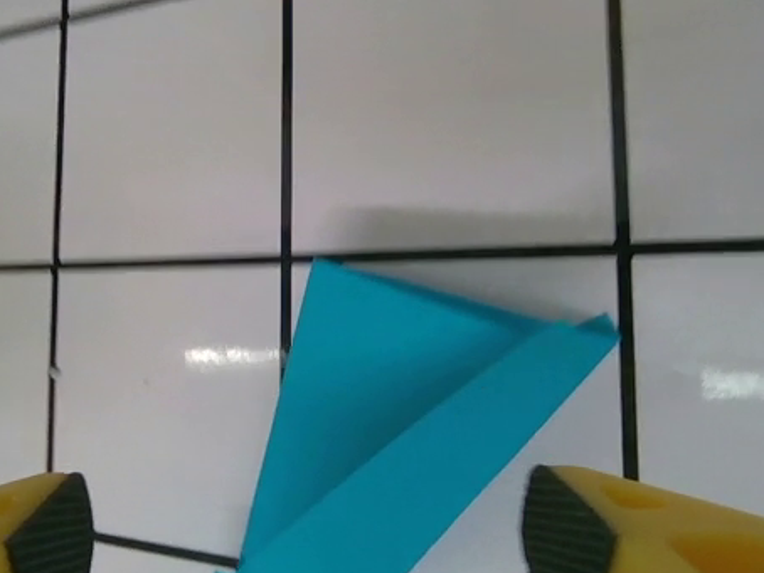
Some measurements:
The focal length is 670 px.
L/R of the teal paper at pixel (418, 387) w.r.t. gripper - right
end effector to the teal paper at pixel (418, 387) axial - 3 in
